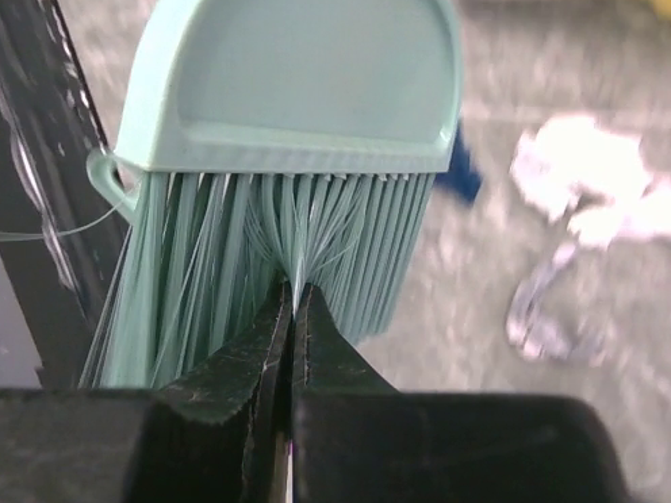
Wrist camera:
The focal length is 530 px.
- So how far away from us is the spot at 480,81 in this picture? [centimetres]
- 33.7 cm
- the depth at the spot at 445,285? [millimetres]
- 363 mm
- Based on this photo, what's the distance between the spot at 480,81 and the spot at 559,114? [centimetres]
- 5.3 cm
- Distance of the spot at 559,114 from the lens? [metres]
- 0.334 m
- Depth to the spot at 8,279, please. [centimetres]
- 40.9 cm
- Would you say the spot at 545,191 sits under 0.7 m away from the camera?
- yep
